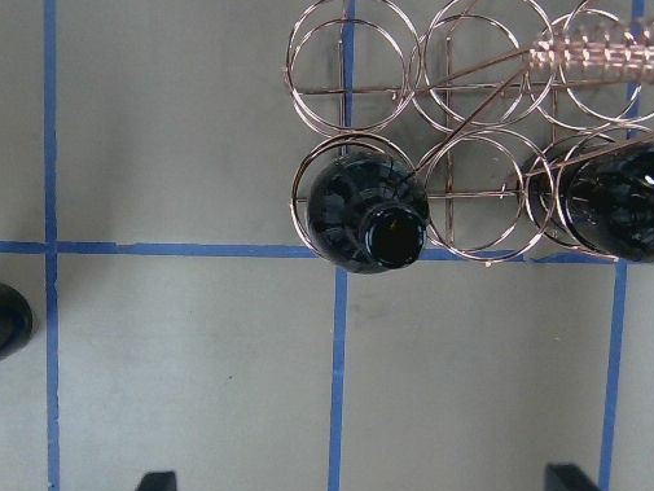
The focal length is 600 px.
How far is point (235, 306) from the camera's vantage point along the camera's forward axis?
1.655 ft

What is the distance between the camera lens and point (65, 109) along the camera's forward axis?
1.601ft

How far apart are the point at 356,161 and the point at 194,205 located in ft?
0.651

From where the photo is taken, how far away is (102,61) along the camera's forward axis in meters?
0.486

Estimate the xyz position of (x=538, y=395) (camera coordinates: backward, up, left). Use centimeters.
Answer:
(-51.7, -13.0, -18.2)

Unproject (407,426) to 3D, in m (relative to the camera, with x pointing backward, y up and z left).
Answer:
(-0.516, -0.157, -0.069)

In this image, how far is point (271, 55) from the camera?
0.489 metres

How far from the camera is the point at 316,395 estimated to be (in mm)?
512

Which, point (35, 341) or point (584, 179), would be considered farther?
point (35, 341)

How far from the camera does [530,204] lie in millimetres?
463

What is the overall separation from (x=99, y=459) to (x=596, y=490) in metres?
0.479

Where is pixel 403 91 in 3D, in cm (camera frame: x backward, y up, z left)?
(-45.1, 11.5, -5.7)

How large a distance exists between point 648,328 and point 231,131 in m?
0.391

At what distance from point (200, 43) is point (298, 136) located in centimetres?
10.9

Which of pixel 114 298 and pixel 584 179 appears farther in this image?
pixel 114 298

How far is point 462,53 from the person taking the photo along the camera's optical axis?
49.3cm

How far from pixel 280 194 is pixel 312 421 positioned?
196 mm

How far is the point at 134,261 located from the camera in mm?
500

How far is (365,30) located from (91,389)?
379 millimetres

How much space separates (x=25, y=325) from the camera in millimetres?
486

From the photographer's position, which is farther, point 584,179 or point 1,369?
point 1,369
